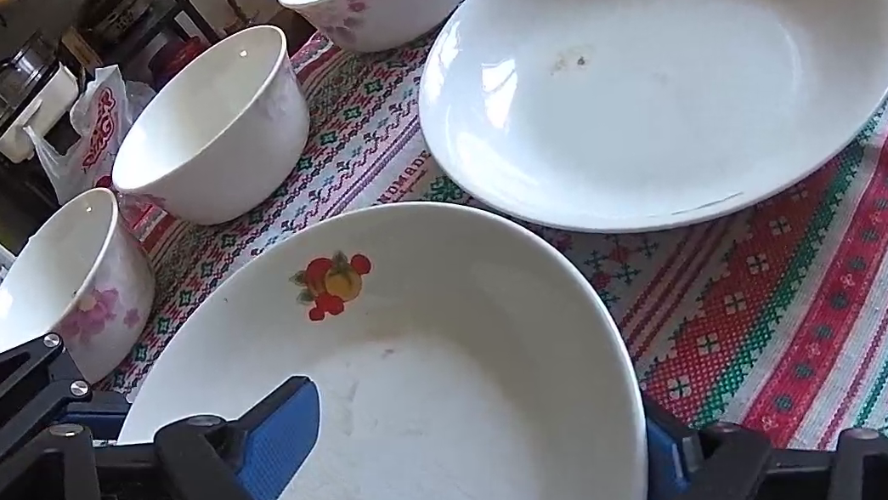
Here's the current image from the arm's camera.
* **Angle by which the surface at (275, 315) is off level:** 40 degrees
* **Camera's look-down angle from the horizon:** 44 degrees
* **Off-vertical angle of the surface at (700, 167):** 82 degrees
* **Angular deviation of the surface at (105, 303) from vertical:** 16 degrees
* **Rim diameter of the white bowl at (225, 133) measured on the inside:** 103 millimetres
